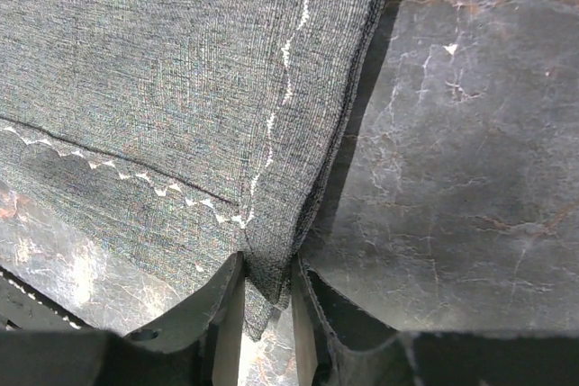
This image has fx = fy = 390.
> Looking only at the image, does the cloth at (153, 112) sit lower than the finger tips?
No.
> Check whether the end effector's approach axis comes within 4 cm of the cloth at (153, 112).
No.
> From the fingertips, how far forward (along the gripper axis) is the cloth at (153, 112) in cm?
5.0 cm.
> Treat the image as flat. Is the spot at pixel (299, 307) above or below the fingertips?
Below.
